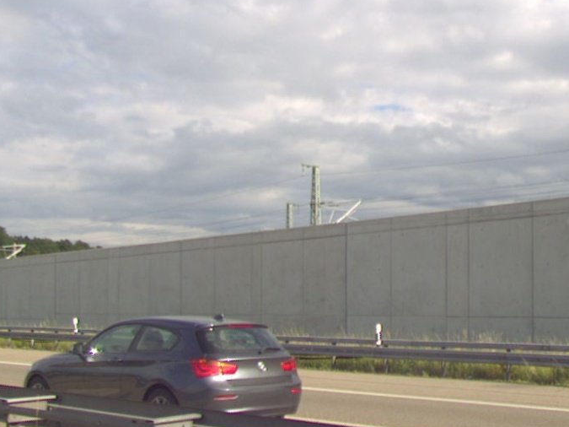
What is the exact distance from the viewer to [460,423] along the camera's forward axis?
25.4ft

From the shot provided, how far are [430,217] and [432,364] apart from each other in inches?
867

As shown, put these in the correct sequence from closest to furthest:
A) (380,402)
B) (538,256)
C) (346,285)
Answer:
(380,402) → (538,256) → (346,285)

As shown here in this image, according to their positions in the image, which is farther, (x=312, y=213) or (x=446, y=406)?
(x=312, y=213)

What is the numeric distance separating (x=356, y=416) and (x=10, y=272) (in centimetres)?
4428

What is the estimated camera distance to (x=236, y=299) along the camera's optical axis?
3605cm

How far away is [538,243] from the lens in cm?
2628

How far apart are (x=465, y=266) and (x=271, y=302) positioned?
9436 mm

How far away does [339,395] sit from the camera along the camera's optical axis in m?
7.51

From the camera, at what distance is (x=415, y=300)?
2944 centimetres

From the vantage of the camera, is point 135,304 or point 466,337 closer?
point 466,337

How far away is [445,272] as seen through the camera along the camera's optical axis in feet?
94.1

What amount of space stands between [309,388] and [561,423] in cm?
543

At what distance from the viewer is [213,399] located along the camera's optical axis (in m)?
8.76

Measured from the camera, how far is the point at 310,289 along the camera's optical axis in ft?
108

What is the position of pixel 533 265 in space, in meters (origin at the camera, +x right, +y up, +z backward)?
(7.94, -1.60, -26.37)

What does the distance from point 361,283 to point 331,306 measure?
174 centimetres

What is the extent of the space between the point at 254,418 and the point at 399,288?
22.0m

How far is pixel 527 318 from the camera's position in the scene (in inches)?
1034

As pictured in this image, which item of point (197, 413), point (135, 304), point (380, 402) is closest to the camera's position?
point (380, 402)

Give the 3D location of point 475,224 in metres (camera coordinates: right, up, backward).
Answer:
(6.43, -0.35, -28.01)

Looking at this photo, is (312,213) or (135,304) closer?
(135,304)

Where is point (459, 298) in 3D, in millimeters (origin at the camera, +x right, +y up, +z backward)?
(5975, -2779, -28112)
